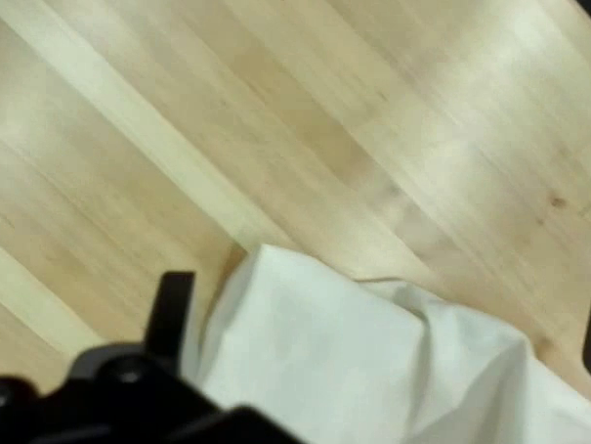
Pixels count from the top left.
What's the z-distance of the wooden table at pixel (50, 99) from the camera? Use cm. 44.4 cm
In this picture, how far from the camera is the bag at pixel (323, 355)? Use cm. 46.4 cm
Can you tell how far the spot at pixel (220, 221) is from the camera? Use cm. 47.1 cm
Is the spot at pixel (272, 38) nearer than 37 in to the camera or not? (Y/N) Y
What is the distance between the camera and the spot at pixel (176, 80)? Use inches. 18.0 in
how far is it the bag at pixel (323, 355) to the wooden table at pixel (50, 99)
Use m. 0.238 m
